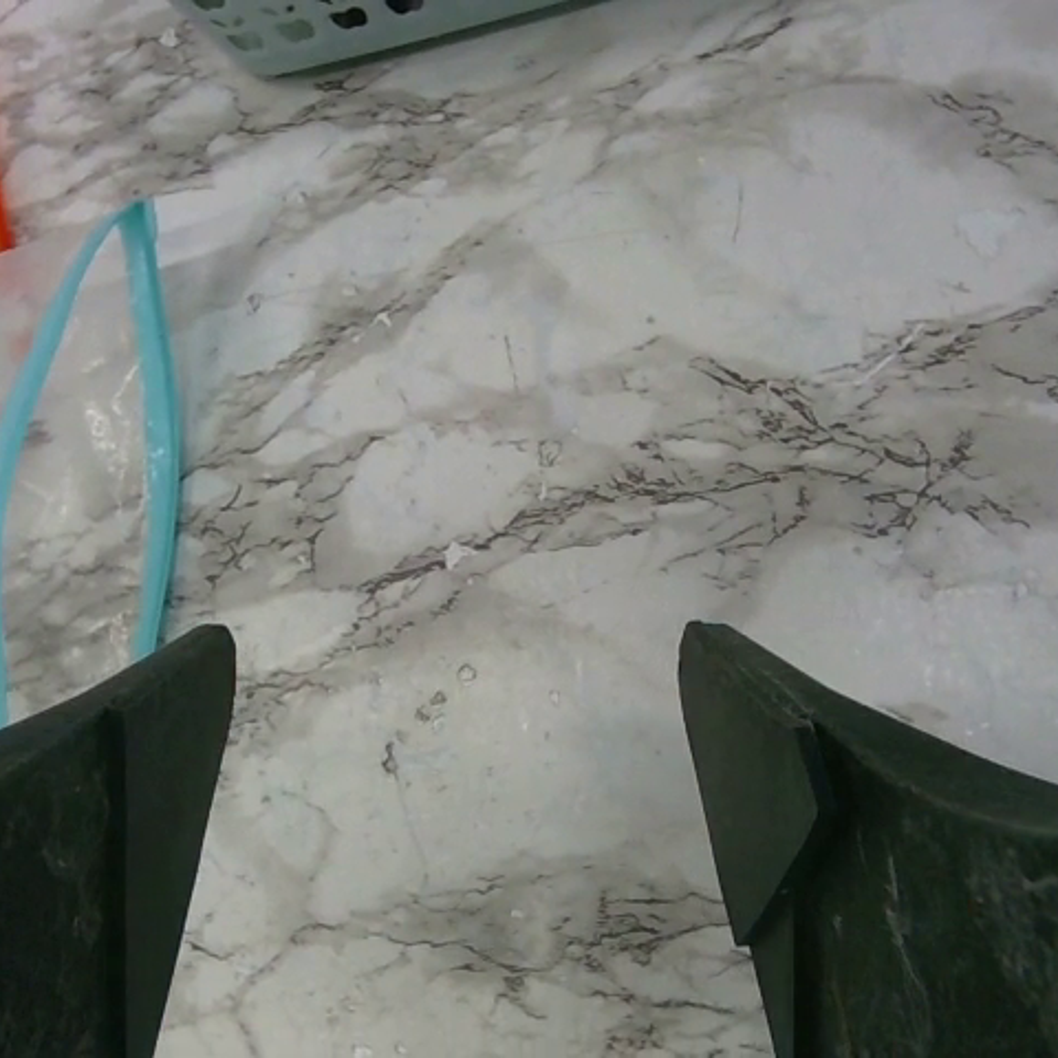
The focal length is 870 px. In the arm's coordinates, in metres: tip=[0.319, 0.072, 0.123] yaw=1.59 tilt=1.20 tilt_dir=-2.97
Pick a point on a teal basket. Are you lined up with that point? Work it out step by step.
Teal basket: pixel (274, 38)
Where the gripper would land if lowered straight down: (608, 699)
Gap right in the picture ~ -0.102 m
Gap up in the picture ~ 0.239 m
Picture right, in the arm's axes = (cos(yaw), sin(yaw)) = (cos(1.59), sin(1.59)) = (-0.019, 1.000)
Picture up, in the arm's axes = (-sin(yaw), cos(yaw)) = (-1.000, -0.019)
Move = gap right * picture right + gap up * picture up = -0.102 * (-0.019, 1.000) + 0.239 * (-1.000, -0.019) = (-0.237, -0.107) m
Target = tip + move = (0.319, 0.072) + (-0.237, -0.107) = (0.082, -0.035) m
Distance to move = sqrt((-0.237)**2 + (-0.107)**2) = 0.260 m
Lined up (within 0.02 m)? 0.260 >= 0.02, so no
